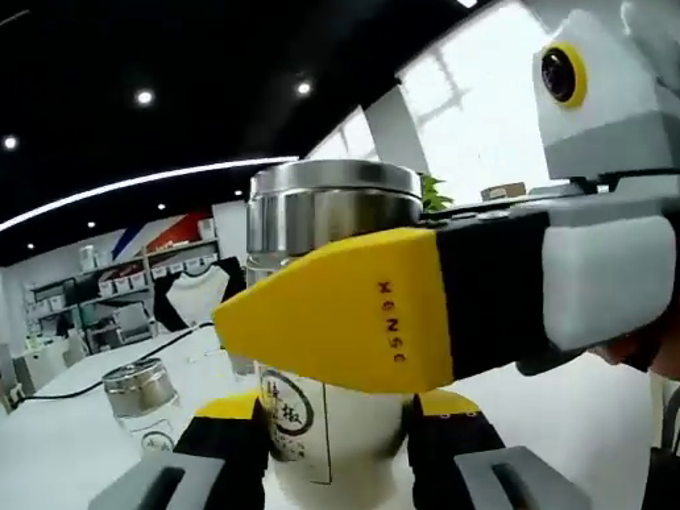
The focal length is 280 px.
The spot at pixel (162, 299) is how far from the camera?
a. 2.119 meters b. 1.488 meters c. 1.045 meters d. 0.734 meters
c. 1.045 meters
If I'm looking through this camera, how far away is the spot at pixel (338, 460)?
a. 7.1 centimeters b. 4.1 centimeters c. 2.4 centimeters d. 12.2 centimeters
a. 7.1 centimeters
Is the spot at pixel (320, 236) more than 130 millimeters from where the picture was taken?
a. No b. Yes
a. No
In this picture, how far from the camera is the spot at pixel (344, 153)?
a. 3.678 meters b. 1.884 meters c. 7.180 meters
a. 3.678 meters
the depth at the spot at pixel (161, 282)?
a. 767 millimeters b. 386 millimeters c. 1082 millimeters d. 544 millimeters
c. 1082 millimeters
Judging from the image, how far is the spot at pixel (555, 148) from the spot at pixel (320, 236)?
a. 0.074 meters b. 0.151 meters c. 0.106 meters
c. 0.106 meters
